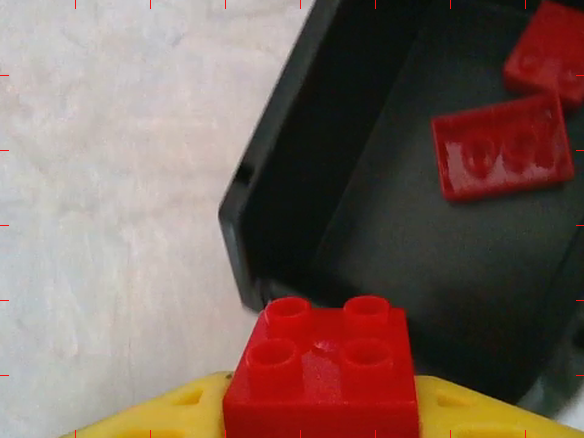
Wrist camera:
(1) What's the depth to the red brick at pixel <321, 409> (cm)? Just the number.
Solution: 6.8
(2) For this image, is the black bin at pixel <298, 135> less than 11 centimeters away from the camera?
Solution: No.
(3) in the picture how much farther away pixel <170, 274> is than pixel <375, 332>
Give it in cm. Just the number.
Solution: 18.3
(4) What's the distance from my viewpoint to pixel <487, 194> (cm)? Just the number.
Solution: 19.1
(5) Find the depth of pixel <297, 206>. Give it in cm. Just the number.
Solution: 19.6
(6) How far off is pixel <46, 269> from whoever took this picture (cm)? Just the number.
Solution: 30.9
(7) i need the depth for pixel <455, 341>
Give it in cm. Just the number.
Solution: 20.0
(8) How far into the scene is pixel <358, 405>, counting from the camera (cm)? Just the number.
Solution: 6.7
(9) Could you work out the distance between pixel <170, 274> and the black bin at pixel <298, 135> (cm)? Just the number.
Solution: 13.4
